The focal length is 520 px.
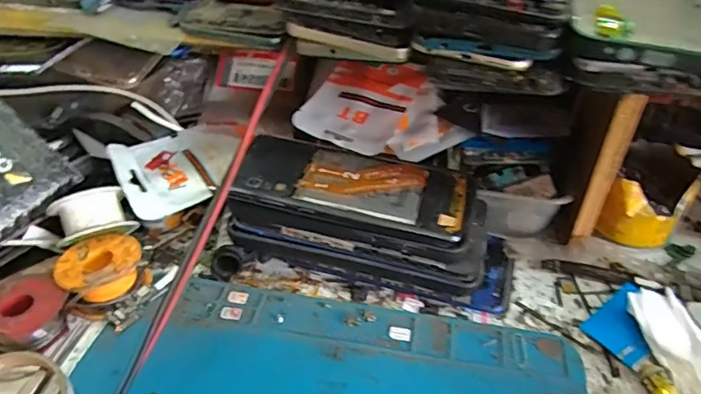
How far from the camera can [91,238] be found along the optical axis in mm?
355

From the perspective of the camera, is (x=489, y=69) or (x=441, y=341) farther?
(x=441, y=341)

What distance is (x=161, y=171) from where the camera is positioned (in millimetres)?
389

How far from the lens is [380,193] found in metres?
0.34

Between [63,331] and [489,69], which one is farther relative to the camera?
[63,331]

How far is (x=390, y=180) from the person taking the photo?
0.35 metres

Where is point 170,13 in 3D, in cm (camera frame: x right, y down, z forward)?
(-12.5, -12.7, 36.2)

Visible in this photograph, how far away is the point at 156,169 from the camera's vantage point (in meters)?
0.39

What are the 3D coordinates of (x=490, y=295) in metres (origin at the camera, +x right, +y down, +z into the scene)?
(0.096, 0.068, 0.355)

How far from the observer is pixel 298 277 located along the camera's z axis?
370 mm

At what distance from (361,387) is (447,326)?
7.0cm

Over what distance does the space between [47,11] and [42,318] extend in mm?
219

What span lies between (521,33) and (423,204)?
0.396 feet

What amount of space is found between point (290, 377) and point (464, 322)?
0.12 meters

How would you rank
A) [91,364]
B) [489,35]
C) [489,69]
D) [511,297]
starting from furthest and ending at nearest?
[511,297], [91,364], [489,69], [489,35]

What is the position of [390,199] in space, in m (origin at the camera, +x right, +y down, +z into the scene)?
(0.026, 0.002, 0.333)

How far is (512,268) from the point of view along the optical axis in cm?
37.4

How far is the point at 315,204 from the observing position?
321mm

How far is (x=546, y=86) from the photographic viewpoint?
10.94 inches

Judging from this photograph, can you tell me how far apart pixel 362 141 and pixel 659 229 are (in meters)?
0.22

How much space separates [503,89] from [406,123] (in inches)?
5.00

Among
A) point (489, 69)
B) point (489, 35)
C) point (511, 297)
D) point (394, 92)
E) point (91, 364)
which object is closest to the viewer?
point (489, 35)

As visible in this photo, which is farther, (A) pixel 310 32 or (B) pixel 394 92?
(B) pixel 394 92
